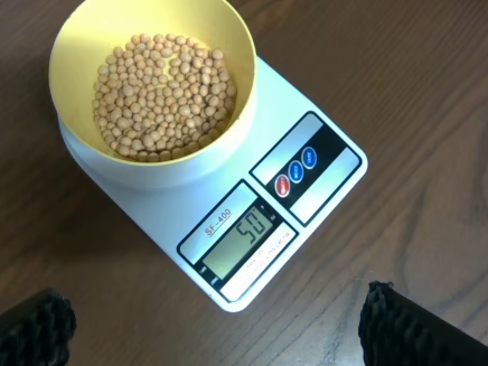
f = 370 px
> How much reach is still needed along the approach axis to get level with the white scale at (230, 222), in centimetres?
14.4 centimetres from the fingertips.
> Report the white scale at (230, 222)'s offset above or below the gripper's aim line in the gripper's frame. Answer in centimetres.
Shift 6.3 centimetres down.
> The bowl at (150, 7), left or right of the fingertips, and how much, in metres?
That's 0.045 metres to the left.
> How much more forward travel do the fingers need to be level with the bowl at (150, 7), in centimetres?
Close to 19.6 centimetres.
